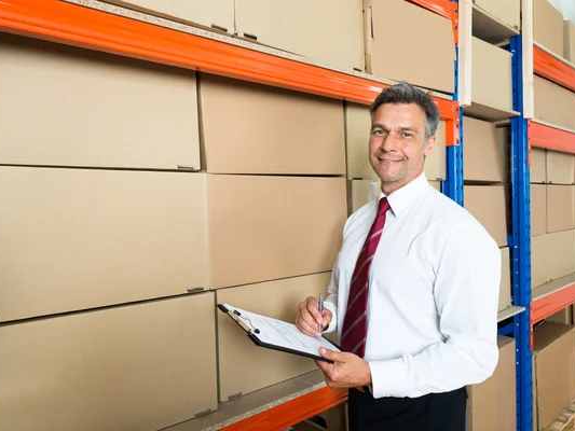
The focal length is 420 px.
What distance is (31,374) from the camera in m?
0.78

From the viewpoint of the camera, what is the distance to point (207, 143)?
3.38ft

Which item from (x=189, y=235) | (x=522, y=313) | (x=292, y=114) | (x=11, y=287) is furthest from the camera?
(x=522, y=313)

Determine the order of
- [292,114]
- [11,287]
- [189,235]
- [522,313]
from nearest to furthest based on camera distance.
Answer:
[11,287] → [189,235] → [292,114] → [522,313]

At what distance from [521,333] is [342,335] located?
1.43m

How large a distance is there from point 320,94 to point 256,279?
0.56 m

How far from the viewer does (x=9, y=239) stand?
760 millimetres

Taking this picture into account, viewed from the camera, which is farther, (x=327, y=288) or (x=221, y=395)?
(x=327, y=288)

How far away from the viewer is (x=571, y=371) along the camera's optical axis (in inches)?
96.9

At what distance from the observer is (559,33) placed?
241 cm

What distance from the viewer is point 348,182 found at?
4.55 feet

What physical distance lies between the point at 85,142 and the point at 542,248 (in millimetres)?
2346

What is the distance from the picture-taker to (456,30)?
5.44ft

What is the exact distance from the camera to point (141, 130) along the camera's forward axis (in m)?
0.93

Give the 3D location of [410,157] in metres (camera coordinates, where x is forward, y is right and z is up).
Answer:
(1.06, 0.31, 0.15)

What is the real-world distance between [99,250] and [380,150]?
0.70m

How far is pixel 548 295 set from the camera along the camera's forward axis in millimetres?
2199

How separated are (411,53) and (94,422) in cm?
141

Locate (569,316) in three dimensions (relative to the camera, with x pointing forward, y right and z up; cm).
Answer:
(295, 198, -71)

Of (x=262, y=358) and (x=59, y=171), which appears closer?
(x=59, y=171)

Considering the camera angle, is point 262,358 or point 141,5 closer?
point 141,5

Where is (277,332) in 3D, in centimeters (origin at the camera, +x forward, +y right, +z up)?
(87, -2, -24)

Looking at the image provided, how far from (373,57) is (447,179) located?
2.03 feet
